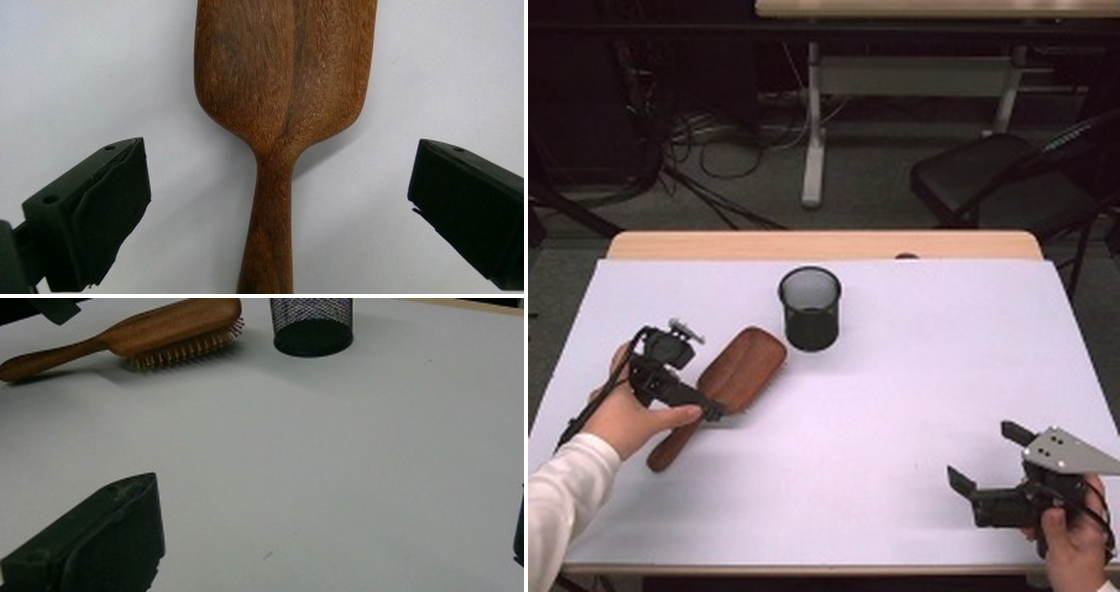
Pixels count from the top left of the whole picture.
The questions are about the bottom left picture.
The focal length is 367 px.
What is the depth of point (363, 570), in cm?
18.0
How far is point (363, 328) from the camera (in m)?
0.402
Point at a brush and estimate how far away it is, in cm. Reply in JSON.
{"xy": [177, 319], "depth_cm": 32.9}
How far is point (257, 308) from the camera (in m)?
0.475
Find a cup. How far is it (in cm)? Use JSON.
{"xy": [311, 303], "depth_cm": 32.4}
